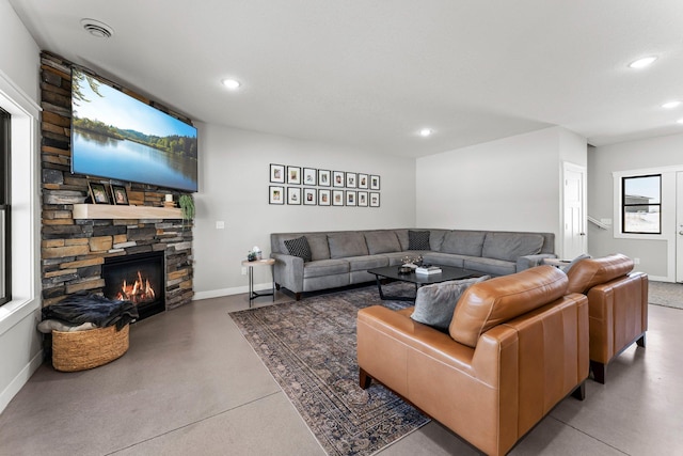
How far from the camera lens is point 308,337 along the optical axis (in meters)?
2.95

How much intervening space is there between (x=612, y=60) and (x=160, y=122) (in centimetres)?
442

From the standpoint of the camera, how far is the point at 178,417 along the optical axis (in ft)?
5.90

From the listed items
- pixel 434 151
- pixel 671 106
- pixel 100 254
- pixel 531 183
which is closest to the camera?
pixel 100 254

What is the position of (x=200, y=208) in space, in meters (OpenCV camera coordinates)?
(-1.98, -0.27, 4.28)

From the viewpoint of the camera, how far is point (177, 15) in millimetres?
2051

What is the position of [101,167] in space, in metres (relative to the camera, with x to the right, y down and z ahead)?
(-2.19, -0.56, 2.80)

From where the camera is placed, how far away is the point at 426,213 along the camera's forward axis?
6.67 m

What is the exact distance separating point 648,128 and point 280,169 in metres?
5.74

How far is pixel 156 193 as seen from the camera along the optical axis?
3.61 meters

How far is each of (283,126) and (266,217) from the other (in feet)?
4.65

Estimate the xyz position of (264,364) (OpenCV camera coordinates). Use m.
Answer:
(-0.62, 1.09, 2.43)

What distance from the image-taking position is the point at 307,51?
2.50 meters

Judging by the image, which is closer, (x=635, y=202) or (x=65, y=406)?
(x=65, y=406)

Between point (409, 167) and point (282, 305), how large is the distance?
428 centimetres

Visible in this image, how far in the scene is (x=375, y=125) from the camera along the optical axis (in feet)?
14.7

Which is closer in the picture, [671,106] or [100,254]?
[100,254]

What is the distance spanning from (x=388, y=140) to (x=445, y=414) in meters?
4.59

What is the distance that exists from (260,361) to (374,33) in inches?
105

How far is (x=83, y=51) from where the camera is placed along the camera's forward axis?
2.53 m

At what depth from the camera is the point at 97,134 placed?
2746mm

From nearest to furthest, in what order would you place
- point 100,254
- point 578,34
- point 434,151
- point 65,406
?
point 65,406 → point 578,34 → point 100,254 → point 434,151

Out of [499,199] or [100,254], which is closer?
[100,254]
